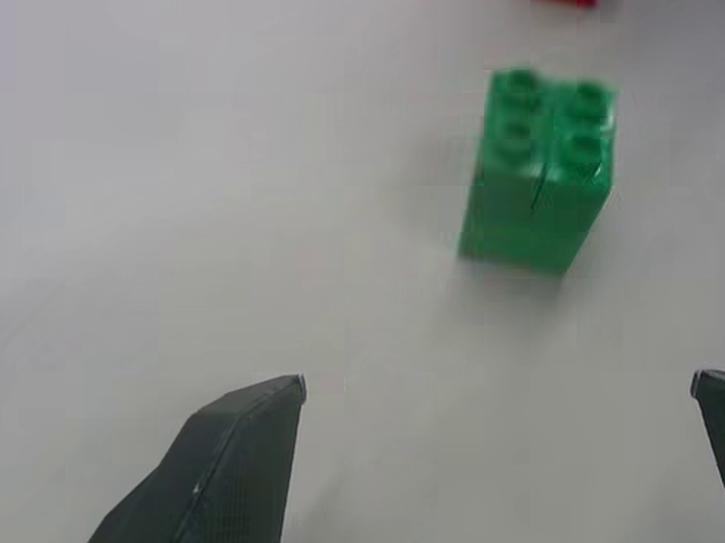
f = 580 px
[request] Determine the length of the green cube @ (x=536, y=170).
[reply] ~1.9 inches.
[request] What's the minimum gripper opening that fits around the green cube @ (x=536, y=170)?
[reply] ~1.2 inches.
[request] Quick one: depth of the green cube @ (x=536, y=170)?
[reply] ~5.2 inches.
